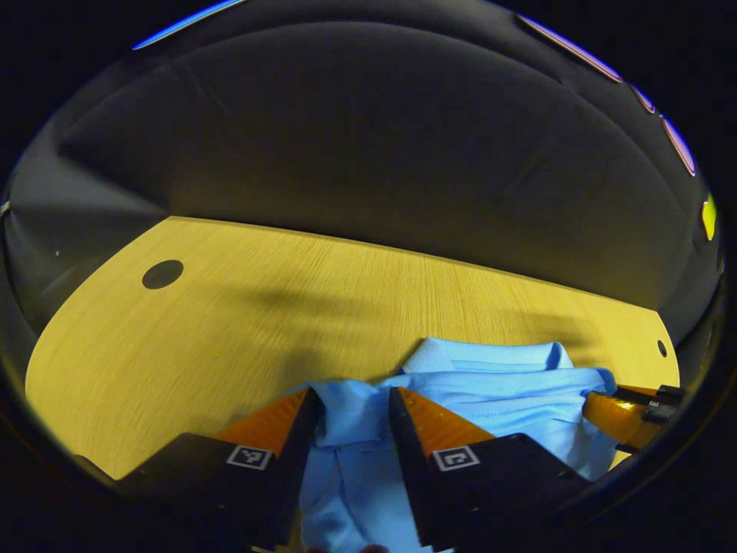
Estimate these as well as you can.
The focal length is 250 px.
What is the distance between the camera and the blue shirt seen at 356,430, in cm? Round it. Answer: Approx. 11 centimeters.
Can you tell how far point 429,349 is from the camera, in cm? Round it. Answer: Approx. 17 centimeters.
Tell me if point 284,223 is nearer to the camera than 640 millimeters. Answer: Yes.
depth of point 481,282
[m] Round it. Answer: Approx. 0.25 meters.
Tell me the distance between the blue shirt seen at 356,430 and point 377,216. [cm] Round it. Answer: Approx. 21 centimeters.
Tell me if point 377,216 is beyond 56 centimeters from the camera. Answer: No.
